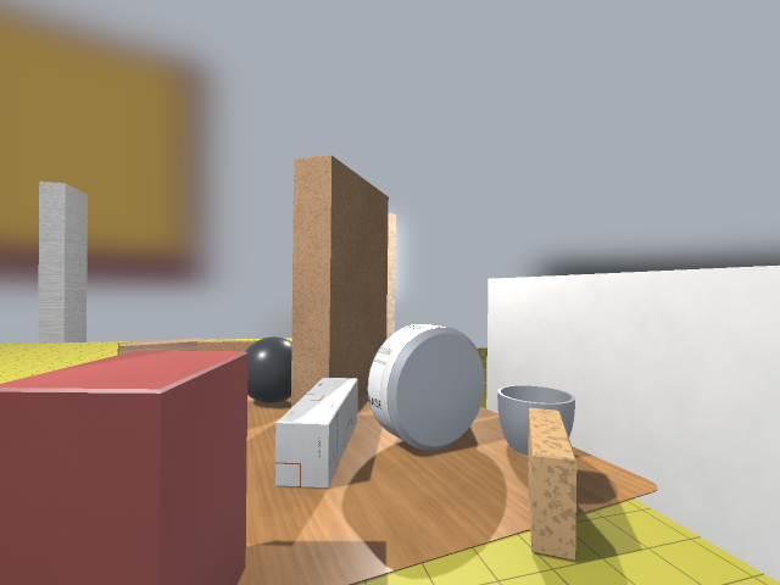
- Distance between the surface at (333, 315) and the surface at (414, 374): 112 millimeters
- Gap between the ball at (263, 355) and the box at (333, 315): 5 millimeters
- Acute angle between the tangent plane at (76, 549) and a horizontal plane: 90°
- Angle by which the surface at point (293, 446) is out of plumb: 0°
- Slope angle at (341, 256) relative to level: 90°
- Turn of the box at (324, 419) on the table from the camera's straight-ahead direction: 3°
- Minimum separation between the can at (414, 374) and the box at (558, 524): 56 millimeters
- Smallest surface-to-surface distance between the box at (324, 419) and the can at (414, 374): 15 millimeters
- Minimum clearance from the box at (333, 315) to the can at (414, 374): 67 millimeters
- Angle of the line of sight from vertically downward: 90°
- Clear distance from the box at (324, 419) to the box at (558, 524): 105 millimeters
